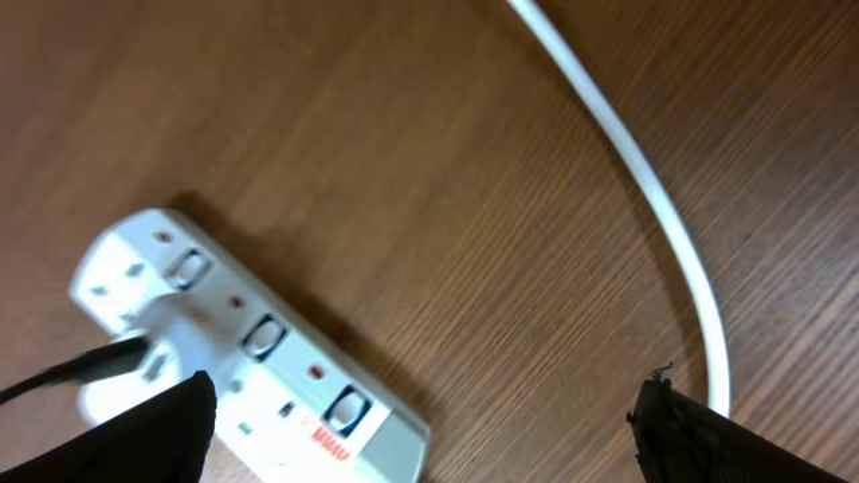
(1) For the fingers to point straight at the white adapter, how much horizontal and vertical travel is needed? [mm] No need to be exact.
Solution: 53 millimetres left and 93 millimetres down
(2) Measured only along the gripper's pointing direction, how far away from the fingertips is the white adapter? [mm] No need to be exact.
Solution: ~78 millimetres
